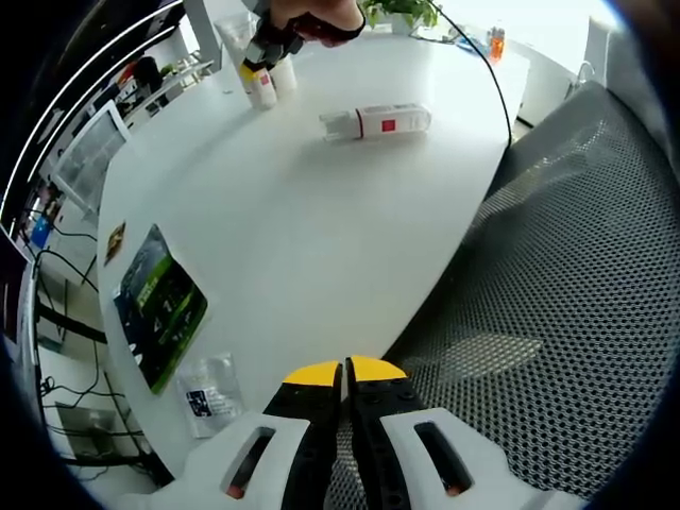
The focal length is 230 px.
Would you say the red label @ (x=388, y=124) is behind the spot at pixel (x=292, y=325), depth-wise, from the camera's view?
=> Yep.
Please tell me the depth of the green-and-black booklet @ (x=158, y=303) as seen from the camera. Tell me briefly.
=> The camera is 0.156 m from the green-and-black booklet @ (x=158, y=303).
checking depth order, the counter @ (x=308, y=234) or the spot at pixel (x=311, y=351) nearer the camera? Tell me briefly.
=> The closer one is the spot at pixel (x=311, y=351).
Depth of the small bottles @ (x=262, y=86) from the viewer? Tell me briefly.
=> About 0.256 m.
